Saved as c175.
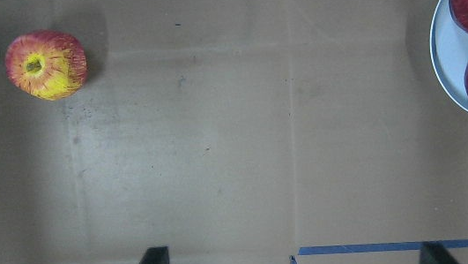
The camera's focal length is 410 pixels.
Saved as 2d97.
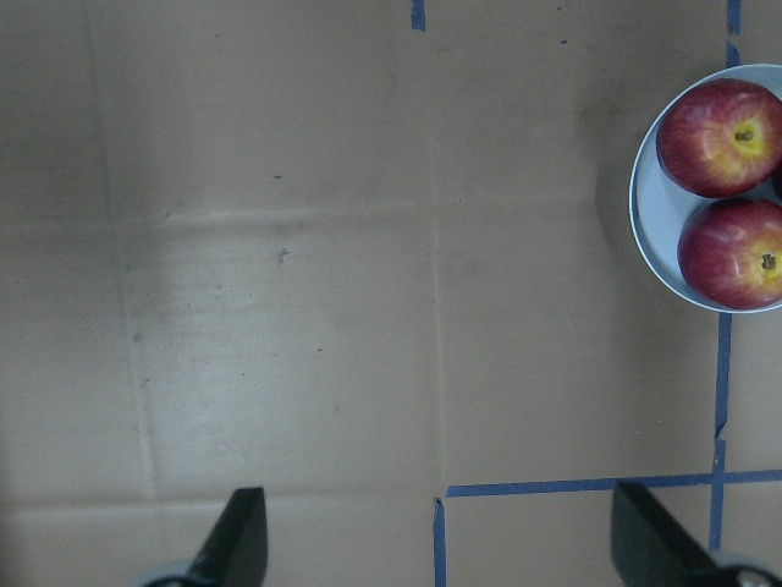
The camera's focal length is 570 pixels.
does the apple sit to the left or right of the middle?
right
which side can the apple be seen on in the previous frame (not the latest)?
left
